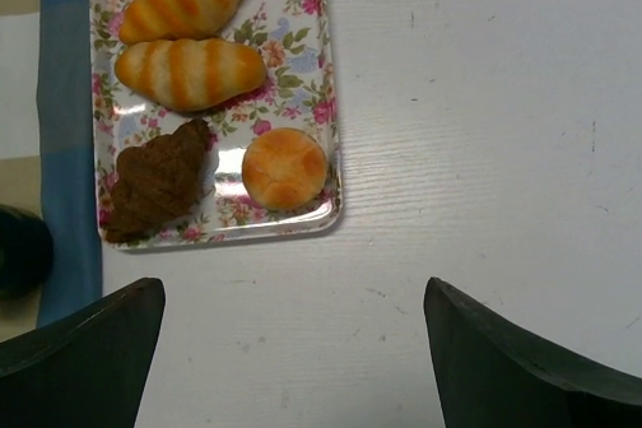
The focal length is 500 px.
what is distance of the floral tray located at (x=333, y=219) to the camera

0.408 m.

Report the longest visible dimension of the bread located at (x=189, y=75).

0.132 m.

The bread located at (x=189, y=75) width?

0.057 m.

